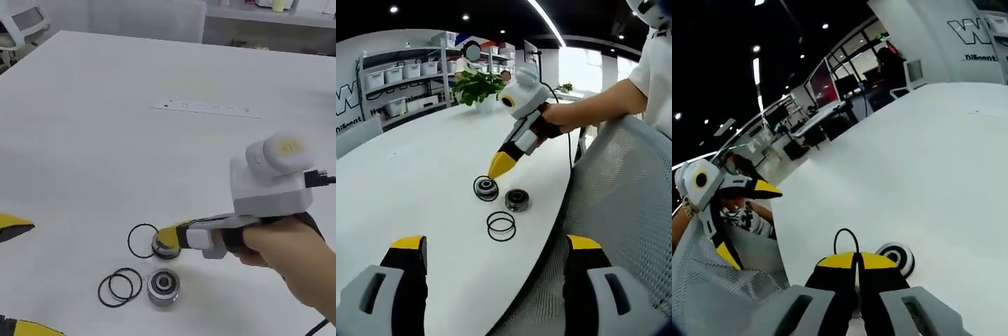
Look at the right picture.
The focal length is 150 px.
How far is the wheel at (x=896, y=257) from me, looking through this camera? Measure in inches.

4.6 in.

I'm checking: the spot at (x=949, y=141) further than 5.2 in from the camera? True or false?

True.

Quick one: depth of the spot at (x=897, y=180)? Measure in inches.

9.1 in.

